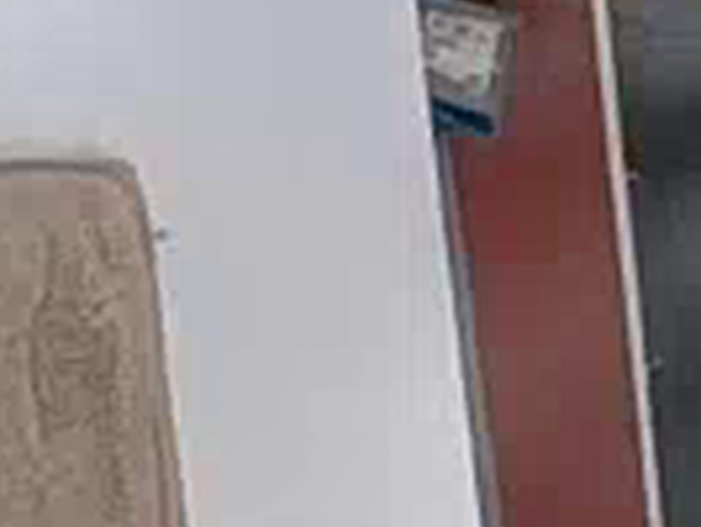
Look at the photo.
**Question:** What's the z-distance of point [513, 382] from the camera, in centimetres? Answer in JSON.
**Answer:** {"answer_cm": 239.0}

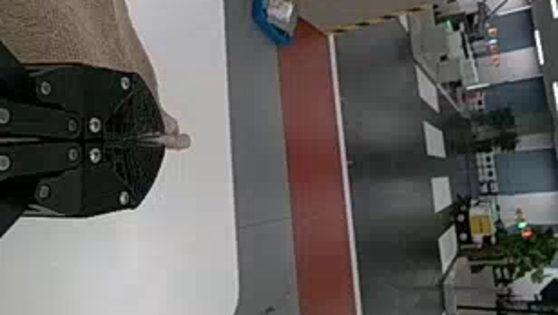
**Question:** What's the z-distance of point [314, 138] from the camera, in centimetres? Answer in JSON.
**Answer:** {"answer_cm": 264.9}

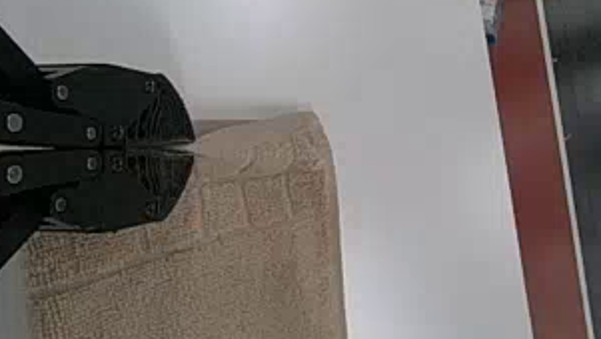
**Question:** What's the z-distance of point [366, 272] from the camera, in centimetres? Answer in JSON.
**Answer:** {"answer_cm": 32.6}

